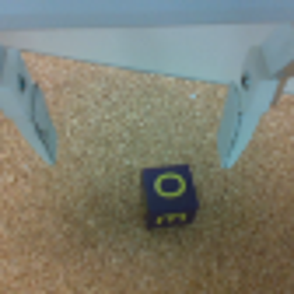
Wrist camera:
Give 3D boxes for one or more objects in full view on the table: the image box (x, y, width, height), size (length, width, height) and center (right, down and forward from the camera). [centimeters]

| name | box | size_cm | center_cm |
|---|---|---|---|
| dark purple letter cube | [144, 164, 56, 64] | [3.7, 3.6, 3.4] | [1.5, 3.8, 27.3] |

